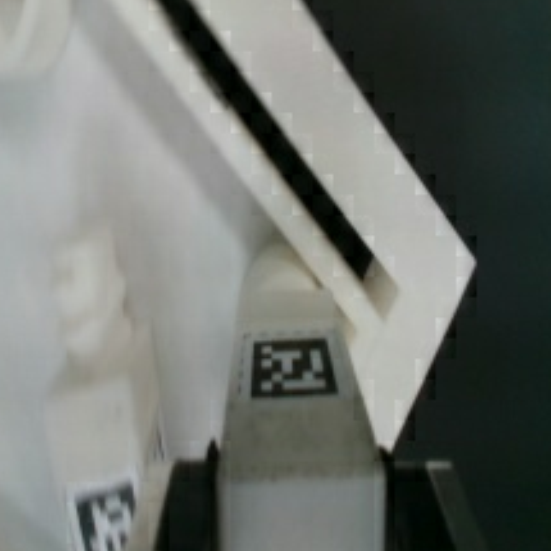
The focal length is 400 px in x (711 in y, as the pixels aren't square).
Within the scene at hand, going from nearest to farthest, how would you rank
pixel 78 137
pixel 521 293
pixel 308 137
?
pixel 308 137
pixel 78 137
pixel 521 293

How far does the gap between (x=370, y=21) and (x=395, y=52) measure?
0.041ft

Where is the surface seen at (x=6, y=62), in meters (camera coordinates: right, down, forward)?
(-0.082, -0.037, 0.124)

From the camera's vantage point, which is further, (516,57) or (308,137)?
(516,57)

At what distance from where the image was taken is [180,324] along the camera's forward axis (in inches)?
6.66

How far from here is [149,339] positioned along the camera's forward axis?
0.541 feet

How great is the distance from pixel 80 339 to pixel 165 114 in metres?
0.056

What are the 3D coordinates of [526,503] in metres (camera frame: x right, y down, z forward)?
(0.121, 0.062, 0.195)

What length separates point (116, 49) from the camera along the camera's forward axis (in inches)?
5.95

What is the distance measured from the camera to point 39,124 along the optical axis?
6.03 inches

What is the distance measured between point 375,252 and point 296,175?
0.120 ft

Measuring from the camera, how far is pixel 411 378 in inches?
5.90

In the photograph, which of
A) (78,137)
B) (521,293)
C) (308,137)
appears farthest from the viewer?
(521,293)

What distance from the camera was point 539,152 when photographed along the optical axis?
0.170 m

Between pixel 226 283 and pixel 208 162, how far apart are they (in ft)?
0.094

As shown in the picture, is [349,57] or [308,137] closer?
[308,137]

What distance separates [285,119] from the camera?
13.3 centimetres

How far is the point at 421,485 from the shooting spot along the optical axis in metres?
0.075

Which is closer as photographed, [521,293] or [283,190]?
[283,190]

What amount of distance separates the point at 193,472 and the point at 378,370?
8.9 cm

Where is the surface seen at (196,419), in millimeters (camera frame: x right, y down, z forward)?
(-34, 35, 176)

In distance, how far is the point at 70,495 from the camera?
0.473 feet

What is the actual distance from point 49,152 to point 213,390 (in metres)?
0.083
